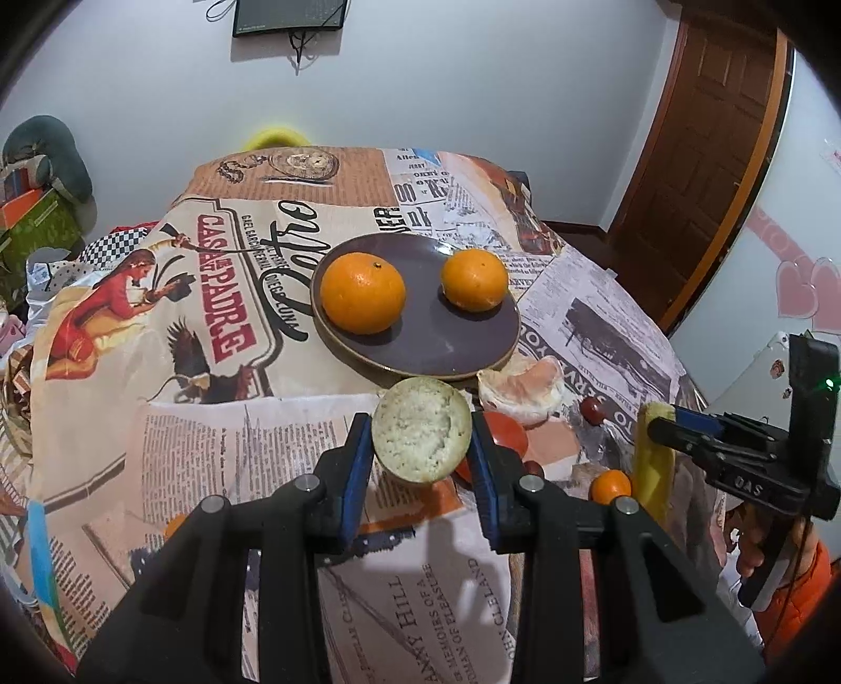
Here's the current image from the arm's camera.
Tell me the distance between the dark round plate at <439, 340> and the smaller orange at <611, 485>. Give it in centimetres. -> 18.7 cm
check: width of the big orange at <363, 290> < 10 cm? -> Yep
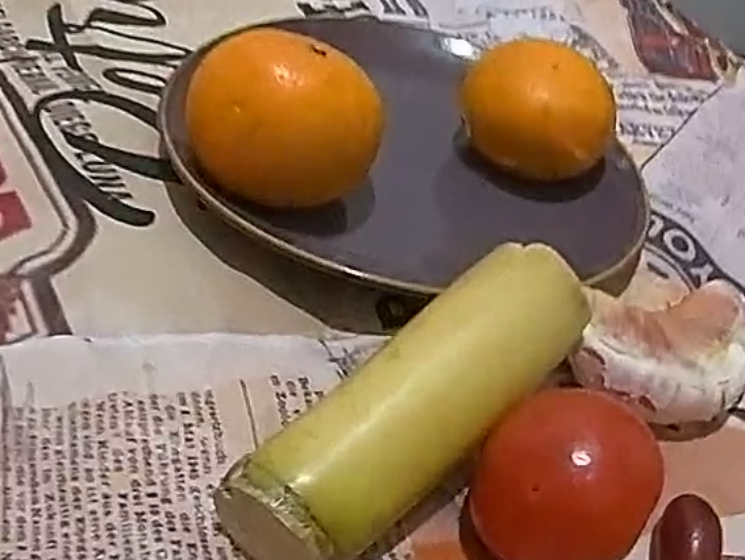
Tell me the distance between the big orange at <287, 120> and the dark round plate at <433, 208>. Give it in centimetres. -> 7.7 cm
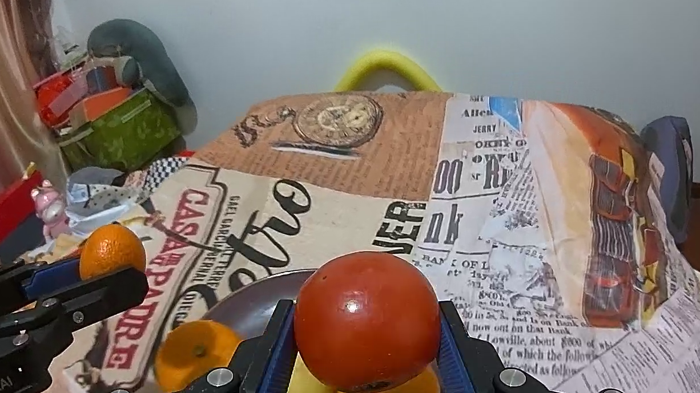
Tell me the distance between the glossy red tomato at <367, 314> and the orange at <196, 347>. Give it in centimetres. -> 14.2 cm
